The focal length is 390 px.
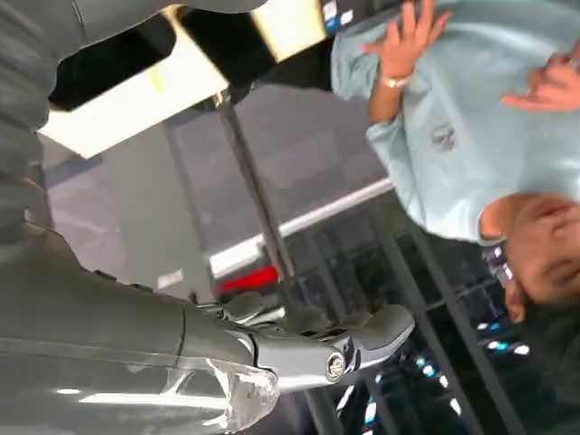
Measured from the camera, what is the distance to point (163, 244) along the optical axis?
1099 millimetres

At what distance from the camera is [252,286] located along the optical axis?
1296 mm

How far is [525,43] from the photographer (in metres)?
0.593

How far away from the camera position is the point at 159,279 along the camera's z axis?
1.055 meters
